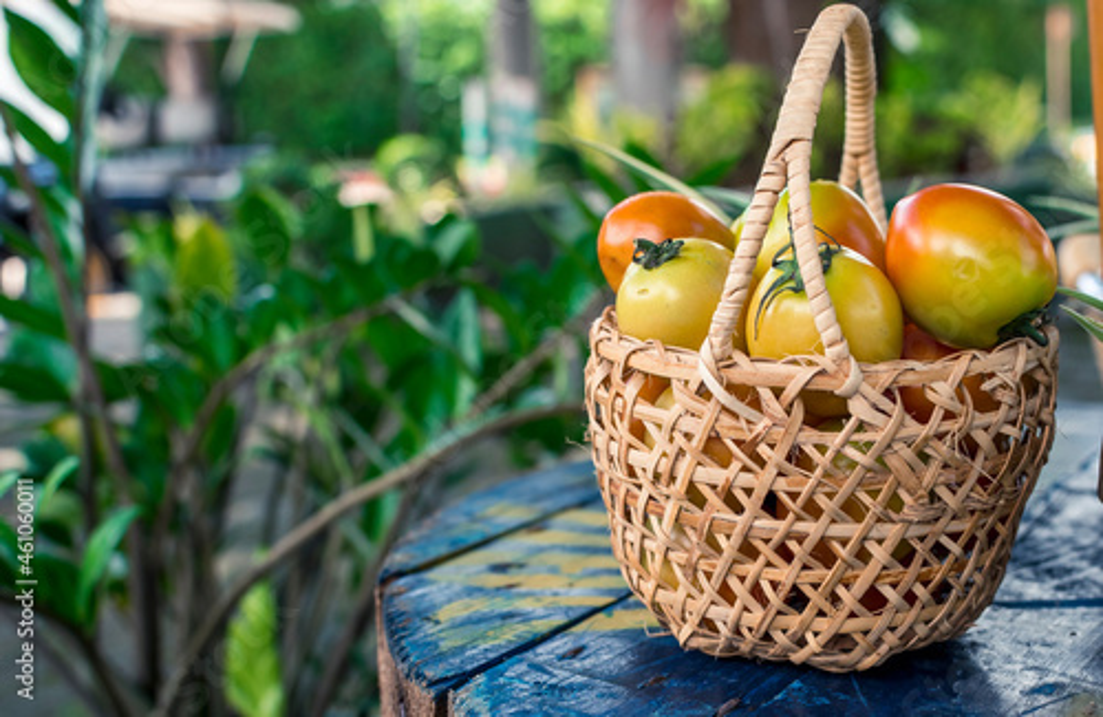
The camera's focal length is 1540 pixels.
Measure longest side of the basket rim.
Roughly 18.0 cm.
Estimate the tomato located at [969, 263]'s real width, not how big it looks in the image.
Roughly 6.0 cm.
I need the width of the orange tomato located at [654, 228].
Roughly 5.2 cm.
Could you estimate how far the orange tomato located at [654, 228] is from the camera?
Roughly 66.3 cm.
